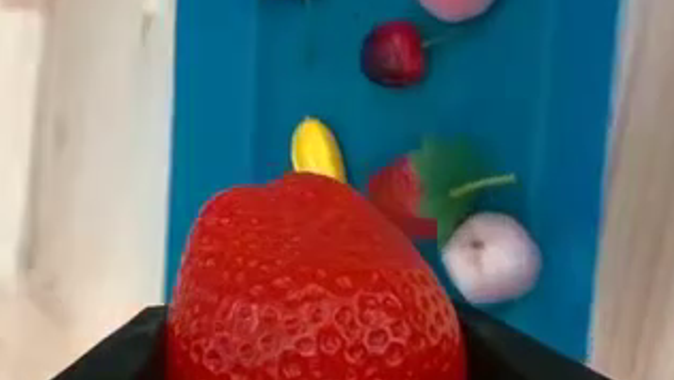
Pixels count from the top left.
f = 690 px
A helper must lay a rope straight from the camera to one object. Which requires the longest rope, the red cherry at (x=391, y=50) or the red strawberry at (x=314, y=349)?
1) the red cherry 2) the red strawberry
1) the red cherry
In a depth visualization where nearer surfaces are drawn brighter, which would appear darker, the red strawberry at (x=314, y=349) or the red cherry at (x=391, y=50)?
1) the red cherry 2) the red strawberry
1) the red cherry
